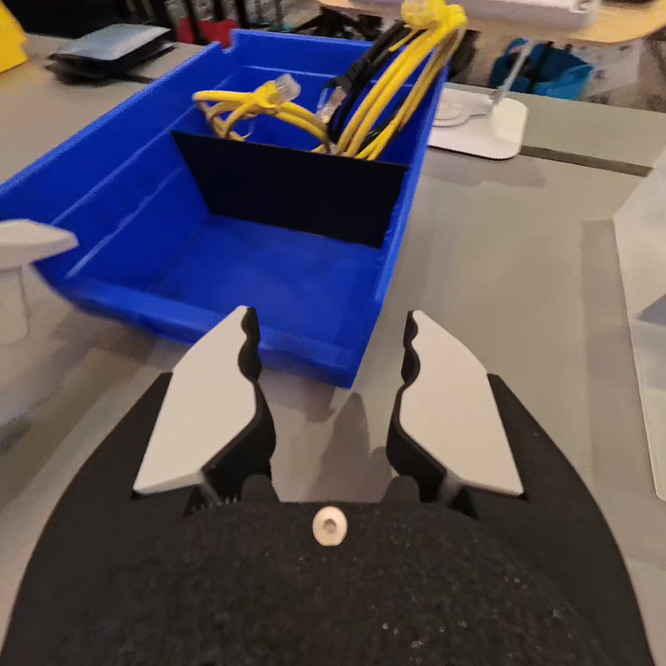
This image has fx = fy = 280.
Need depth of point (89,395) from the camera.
0.196 m.

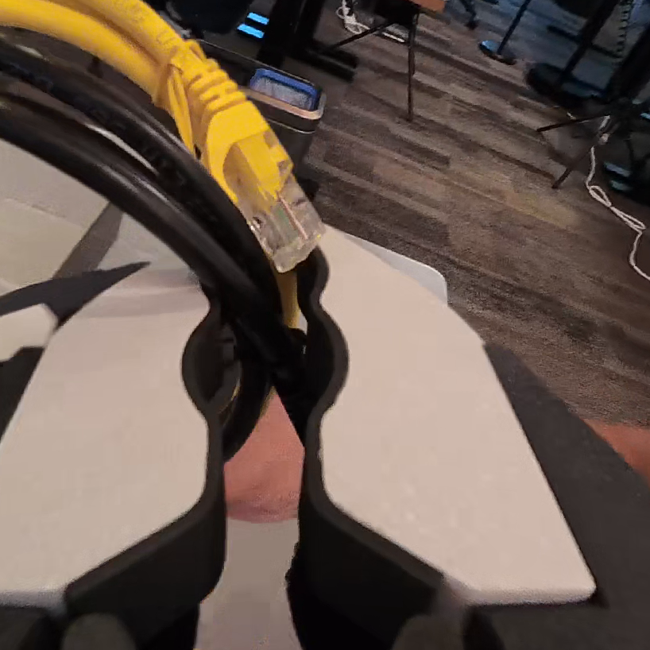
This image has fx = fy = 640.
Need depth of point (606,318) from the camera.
2.221 m.

